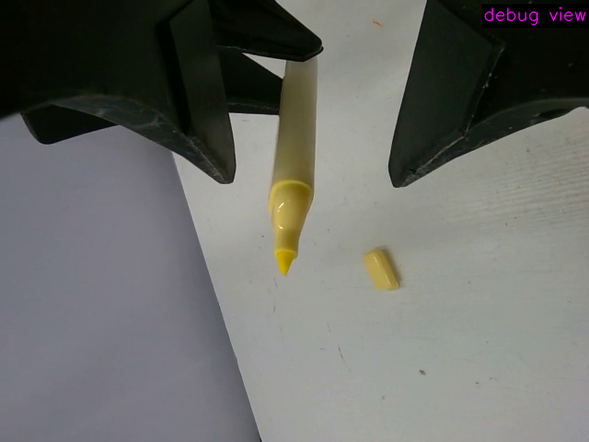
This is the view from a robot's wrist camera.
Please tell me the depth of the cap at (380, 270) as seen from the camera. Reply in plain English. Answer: The cap at (380, 270) is at a depth of 36.1 cm.
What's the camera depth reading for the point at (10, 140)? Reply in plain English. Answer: The camera sees the point at (10, 140) at a depth of 55.9 cm.
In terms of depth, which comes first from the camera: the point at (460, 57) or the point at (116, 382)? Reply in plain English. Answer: Comparing the point at (460, 57) and the point at (116, 382), the smaller distance from the camera belongs to the point at (460, 57).
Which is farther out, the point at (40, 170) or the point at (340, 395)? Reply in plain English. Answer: Between the point at (40, 170) and the point at (340, 395), the object deeper in the scene is the point at (40, 170).
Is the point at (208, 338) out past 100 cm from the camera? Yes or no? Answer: No.
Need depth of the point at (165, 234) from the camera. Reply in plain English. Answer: The point at (165, 234) is at a depth of 67.9 cm.
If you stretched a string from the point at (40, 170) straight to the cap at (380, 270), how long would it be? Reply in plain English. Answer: distance from the point at (40, 170) to the cap at (380, 270) is roughly 55.7 cm
